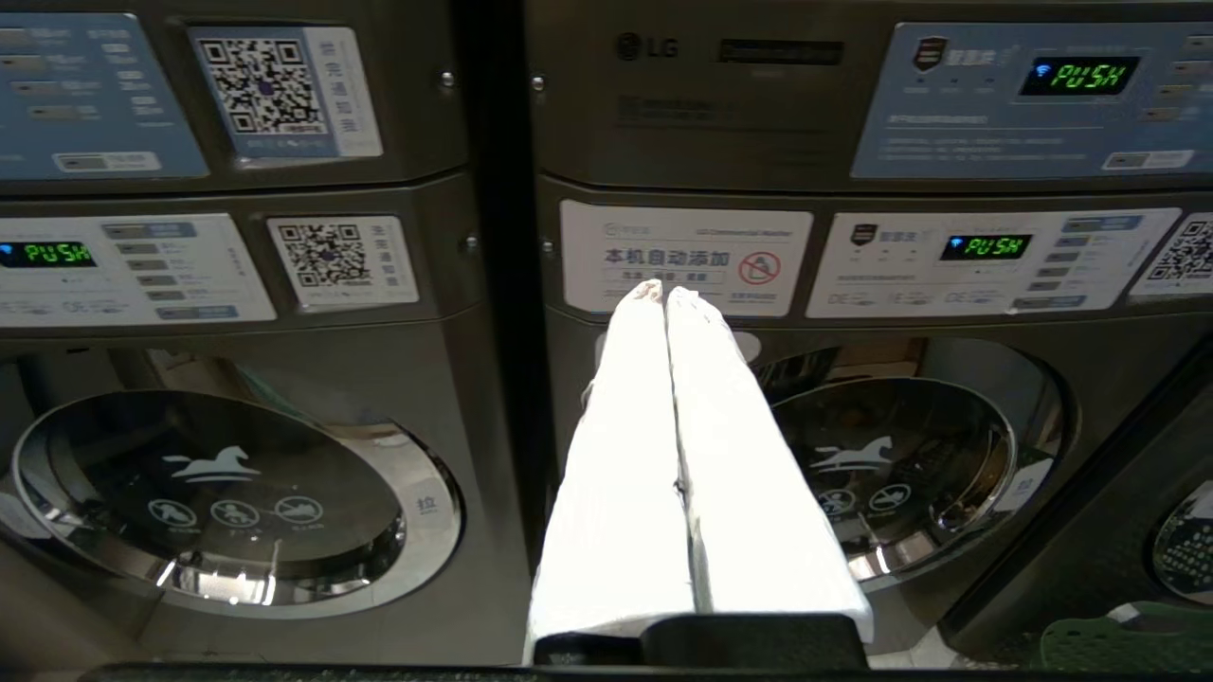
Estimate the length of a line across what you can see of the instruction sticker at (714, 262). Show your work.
Actual size ≈ 19.5 cm
Edges: (563, 255), (799, 267)
Size in pixels = √((799 - 563)² + (267 - 255)²) = 236 px
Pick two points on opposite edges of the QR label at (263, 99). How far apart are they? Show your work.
Actual size ≈ 6.2 cm
Edges: (263, 39), (263, 134)
Size in pixels = 134 - 39 = 95 px
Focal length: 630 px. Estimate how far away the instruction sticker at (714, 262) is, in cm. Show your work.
Distance from the camera = focal length × actual size / size in pixels = 630 × 19.5 / 236 = 52.1 cm
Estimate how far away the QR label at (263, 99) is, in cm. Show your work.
Distance from the camera = focal length × actual size / size in pixels = 630 × 6.2 / 95 = 41.1 cm
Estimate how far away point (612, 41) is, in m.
0.392
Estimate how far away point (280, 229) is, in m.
0.479
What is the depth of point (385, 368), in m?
0.601
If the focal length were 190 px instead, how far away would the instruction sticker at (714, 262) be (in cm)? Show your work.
Distance from the camera = focal length × actual size / size in pixels = 190 × 19.5 / 236 = 15.7 cm
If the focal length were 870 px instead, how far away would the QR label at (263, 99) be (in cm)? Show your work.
Distance from the camera = focal length × actual size / size in pixels = 870 × 6.2 / 95 = 56.8 cm
